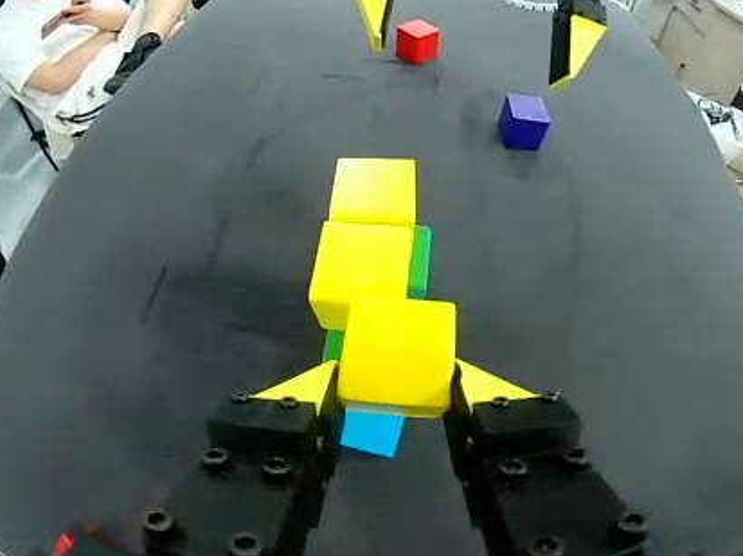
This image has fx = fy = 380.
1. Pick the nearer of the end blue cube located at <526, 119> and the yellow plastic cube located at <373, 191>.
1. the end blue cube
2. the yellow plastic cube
2. the yellow plastic cube
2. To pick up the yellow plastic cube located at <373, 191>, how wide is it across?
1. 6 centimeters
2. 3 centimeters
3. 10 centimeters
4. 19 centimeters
2. 3 centimeters
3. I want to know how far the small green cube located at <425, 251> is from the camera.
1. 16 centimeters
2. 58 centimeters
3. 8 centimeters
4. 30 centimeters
1. 16 centimeters
